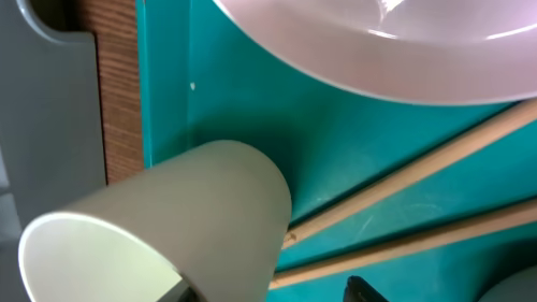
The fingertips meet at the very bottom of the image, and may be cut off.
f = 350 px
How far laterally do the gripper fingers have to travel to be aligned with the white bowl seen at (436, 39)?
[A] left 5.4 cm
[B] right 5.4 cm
B
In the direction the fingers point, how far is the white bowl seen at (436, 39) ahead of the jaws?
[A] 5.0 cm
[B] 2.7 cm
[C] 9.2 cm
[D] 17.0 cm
A
